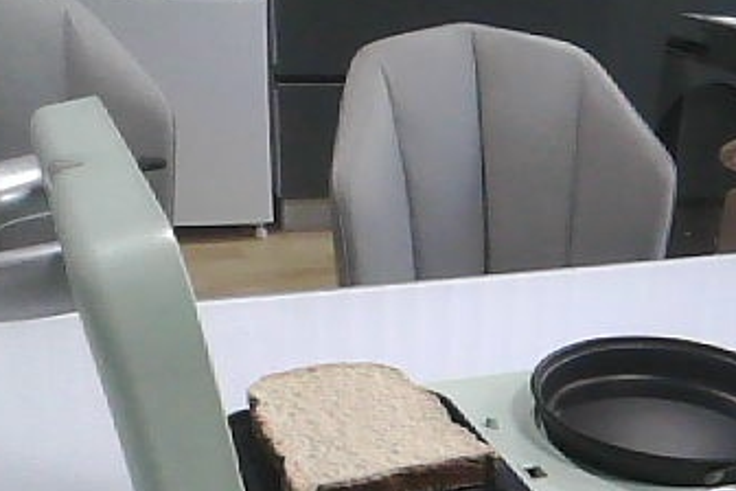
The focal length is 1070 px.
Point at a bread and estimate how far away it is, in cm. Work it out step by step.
Location: (358, 437)
Endpoints: (267, 450), (448, 414)
Size in pixels = √((448 − 267)² + (450 − 414)²) = 185 px
Physical size ≈ 10.0 cm
Depth = focal length × physical size / size in pixels = 1070 × 10.0 / 185 = 57.8 cm
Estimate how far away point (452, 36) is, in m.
1.48
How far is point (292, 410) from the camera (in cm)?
59.3
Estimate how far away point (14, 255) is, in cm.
34.7
